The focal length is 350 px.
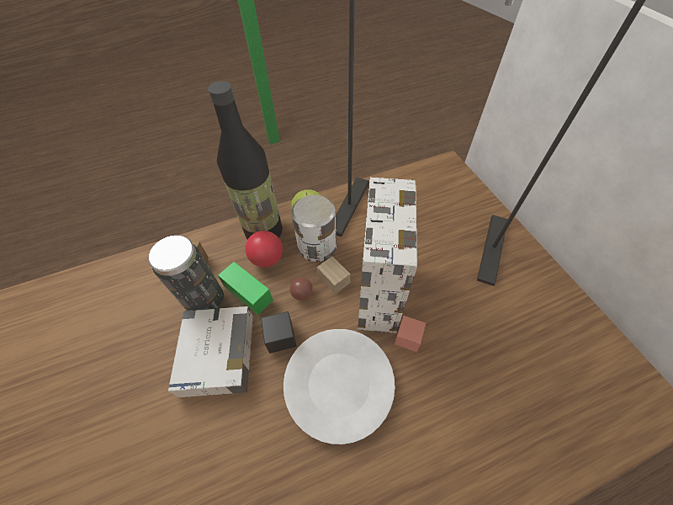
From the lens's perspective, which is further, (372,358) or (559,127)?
(559,127)

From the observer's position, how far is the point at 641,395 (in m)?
0.515

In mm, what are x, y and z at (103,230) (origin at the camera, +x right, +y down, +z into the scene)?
(-1139, -109, 1716)

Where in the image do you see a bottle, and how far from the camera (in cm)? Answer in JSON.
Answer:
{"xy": [244, 167], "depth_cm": 52.9}

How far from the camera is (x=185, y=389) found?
0.495m

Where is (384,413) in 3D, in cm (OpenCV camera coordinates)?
(6.7, 22.6, 49.2)

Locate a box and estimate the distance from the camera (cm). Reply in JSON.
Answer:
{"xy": [212, 353], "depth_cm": 52.3}

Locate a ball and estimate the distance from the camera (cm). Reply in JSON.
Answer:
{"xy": [263, 249], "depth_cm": 60.6}

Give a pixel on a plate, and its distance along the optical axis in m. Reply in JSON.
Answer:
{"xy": [339, 386], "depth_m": 0.527}

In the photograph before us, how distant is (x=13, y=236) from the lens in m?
1.704

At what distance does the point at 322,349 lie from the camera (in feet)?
1.819

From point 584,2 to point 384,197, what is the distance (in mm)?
427

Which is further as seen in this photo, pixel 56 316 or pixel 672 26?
pixel 56 316

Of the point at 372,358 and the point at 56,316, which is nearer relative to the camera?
the point at 372,358

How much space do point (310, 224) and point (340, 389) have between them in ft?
0.850

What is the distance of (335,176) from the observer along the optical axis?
6.222 ft

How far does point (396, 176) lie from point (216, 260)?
0.425 meters

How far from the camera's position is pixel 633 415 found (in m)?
0.500

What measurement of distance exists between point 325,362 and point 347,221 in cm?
28.2

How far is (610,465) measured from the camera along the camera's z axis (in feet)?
1.530

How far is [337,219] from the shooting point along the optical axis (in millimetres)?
703
